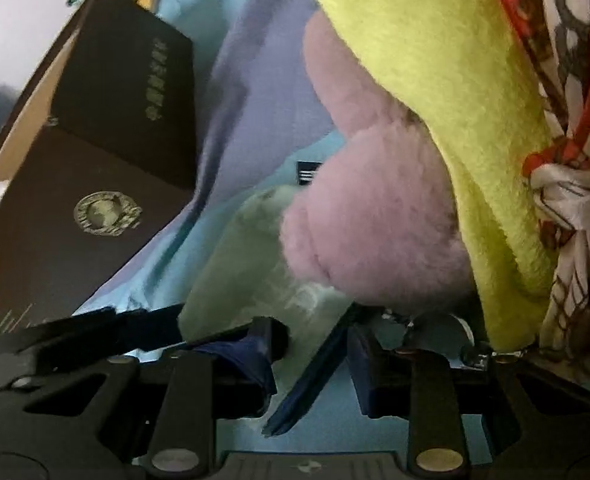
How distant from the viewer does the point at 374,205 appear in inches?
4.11

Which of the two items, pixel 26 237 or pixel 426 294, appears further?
pixel 26 237

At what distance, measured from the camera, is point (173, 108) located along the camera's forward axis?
0.295 meters

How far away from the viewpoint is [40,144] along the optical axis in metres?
0.199

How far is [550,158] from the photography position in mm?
72

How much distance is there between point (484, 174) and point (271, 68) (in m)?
0.207

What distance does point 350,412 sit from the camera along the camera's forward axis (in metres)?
0.152

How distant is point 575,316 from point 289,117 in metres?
0.183

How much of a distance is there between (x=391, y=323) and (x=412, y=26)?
0.105m

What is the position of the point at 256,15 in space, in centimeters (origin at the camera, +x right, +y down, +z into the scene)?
(-2.8, -15.4, 28.2)

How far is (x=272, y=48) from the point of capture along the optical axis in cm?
26.7

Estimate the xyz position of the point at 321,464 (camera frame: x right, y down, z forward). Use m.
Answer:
(0.004, 0.034, 0.062)

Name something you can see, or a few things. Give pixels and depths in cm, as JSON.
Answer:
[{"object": "dark blue strip", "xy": [306, 388], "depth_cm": 15.7}]

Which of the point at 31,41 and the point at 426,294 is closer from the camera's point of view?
the point at 426,294

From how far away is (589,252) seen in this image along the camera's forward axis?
7.4 centimetres

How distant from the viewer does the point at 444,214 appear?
9.4cm

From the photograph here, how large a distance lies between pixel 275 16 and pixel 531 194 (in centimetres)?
25.0

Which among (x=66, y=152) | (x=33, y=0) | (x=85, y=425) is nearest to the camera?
(x=85, y=425)
